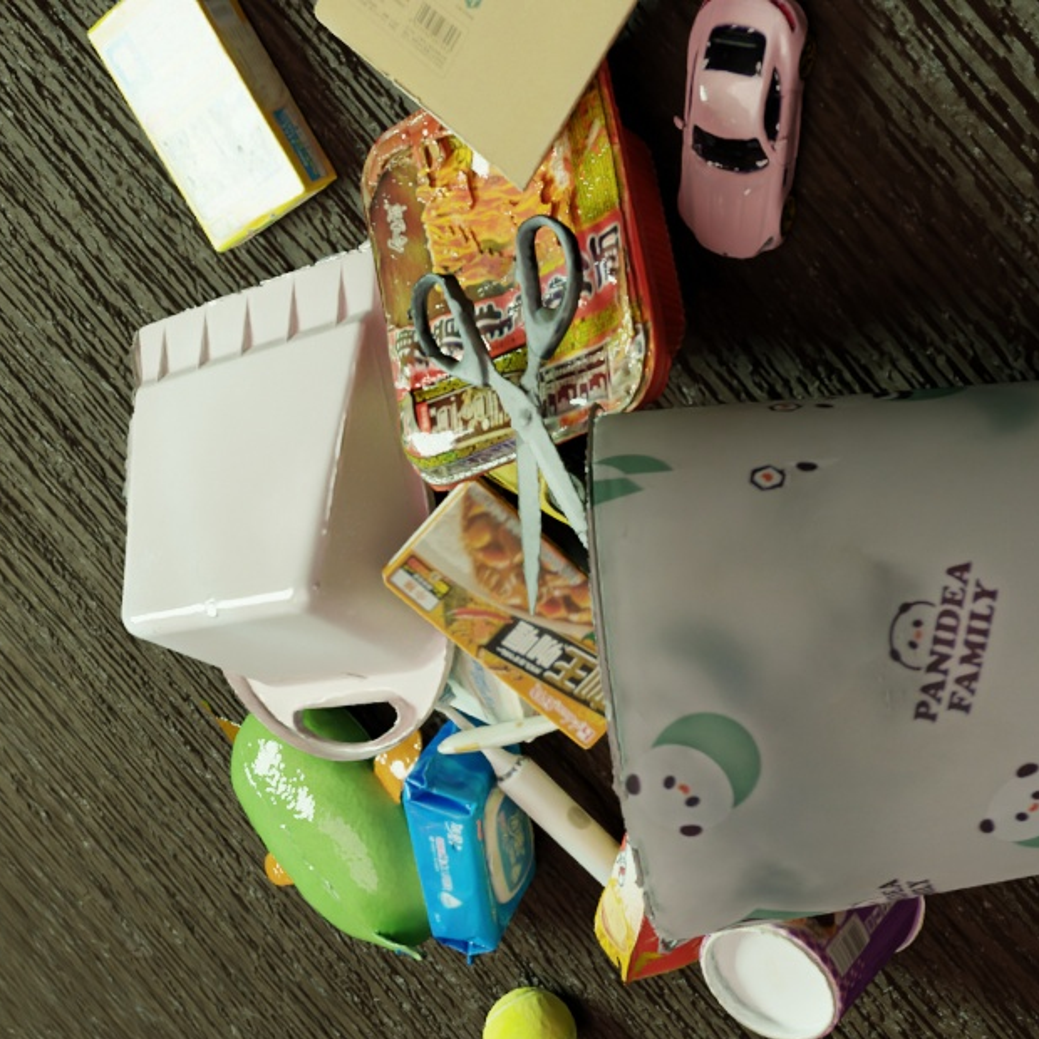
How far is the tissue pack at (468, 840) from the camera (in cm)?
98.2
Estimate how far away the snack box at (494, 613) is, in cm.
84.5
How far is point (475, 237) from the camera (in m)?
0.70
